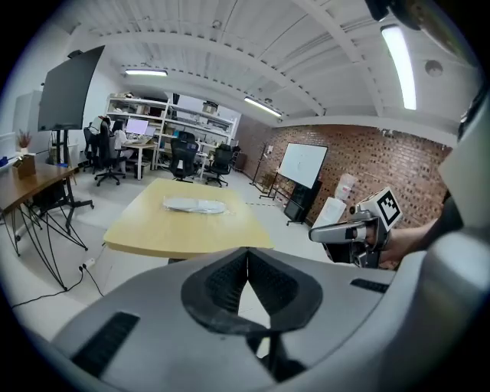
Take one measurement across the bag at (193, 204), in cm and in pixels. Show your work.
True span ≈ 30.3 cm
Endpoints: (163, 202), (225, 208)
Span in pixels = √((225 − 163)² + (208 − 202)²) = 62 px
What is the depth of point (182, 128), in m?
3.729
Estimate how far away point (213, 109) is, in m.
2.788
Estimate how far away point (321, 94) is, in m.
1.834
